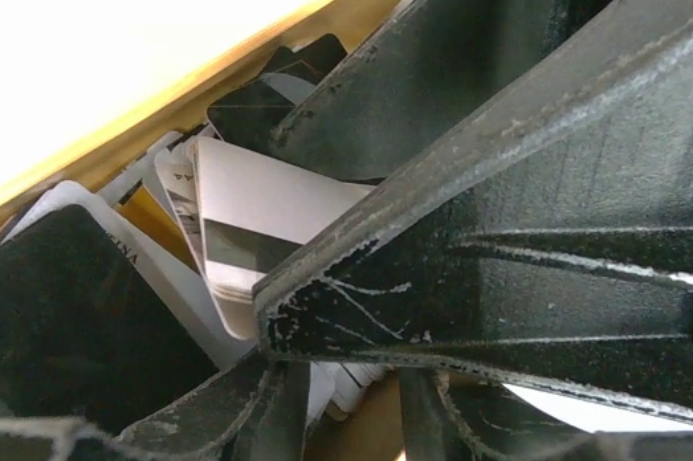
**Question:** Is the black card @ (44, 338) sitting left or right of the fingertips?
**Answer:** left

